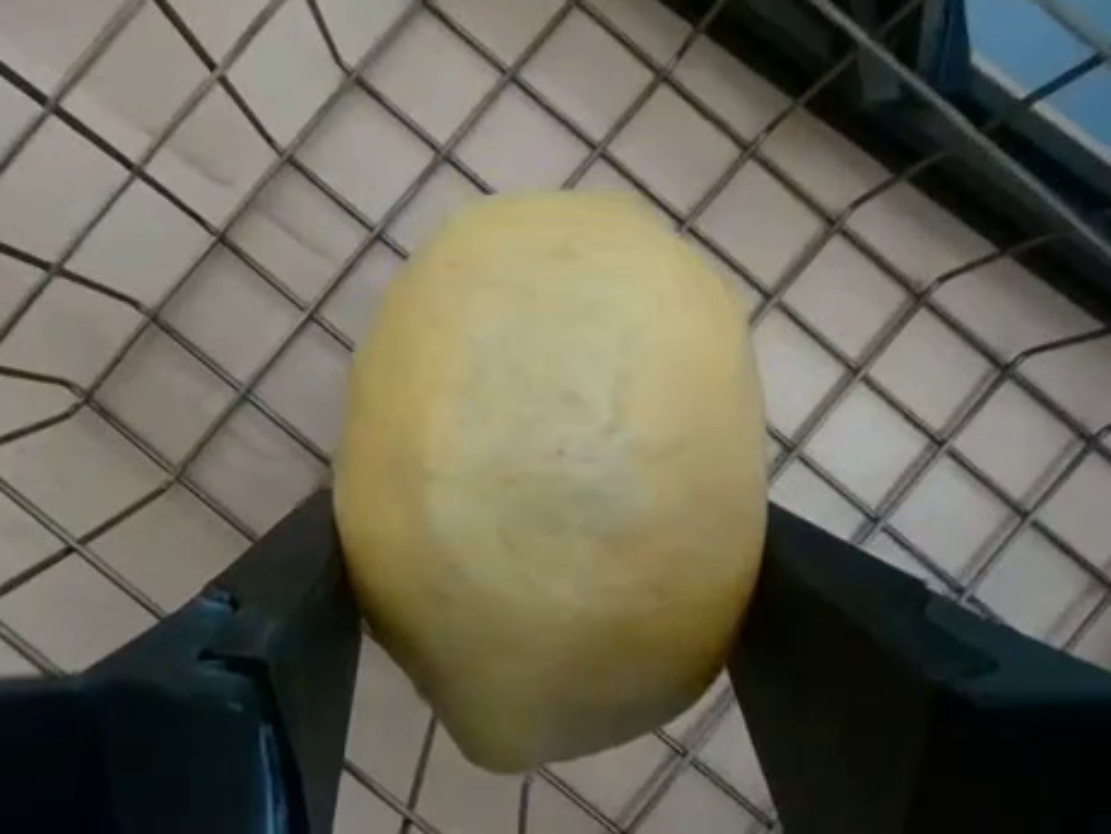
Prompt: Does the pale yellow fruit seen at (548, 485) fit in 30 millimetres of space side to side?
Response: no

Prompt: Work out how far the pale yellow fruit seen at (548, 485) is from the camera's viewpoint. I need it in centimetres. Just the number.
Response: 7

